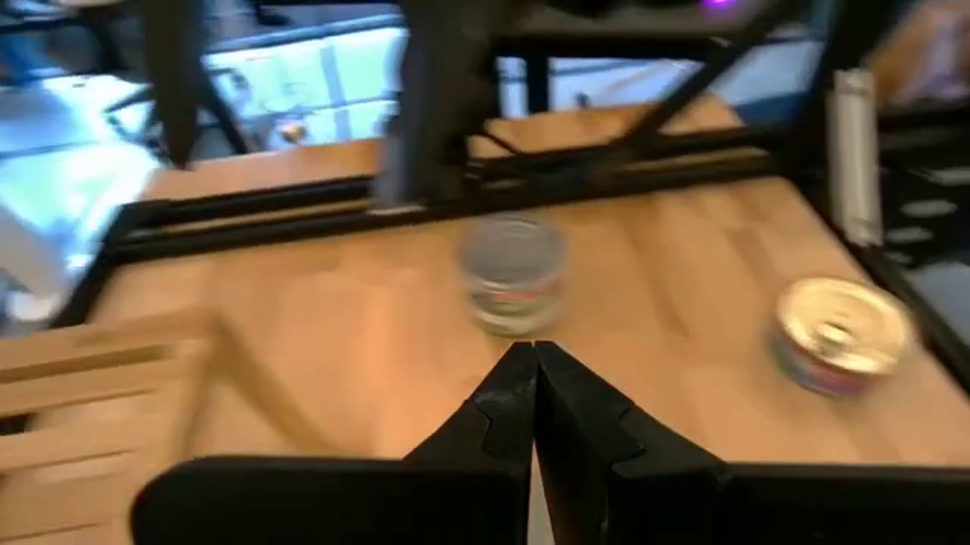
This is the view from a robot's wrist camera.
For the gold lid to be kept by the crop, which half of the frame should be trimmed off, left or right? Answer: left
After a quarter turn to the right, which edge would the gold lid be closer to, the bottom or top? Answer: bottom
